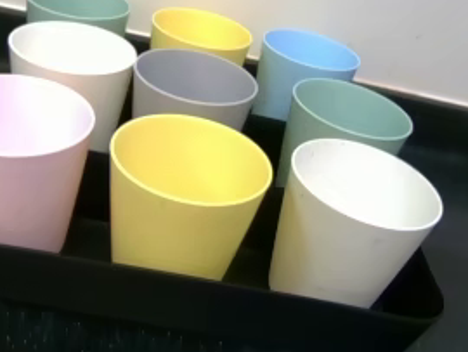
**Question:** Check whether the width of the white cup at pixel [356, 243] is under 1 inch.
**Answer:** No.

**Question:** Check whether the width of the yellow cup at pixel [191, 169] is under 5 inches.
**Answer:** Yes.

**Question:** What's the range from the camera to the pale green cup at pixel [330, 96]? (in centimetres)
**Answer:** The camera is 36.9 centimetres from the pale green cup at pixel [330, 96].

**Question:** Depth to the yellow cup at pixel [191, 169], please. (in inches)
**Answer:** It's 11.5 inches away.

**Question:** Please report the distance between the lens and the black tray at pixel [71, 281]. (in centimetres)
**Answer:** I'd estimate 26.5 centimetres.

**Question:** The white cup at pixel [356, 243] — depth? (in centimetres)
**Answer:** Close to 25.4 centimetres.

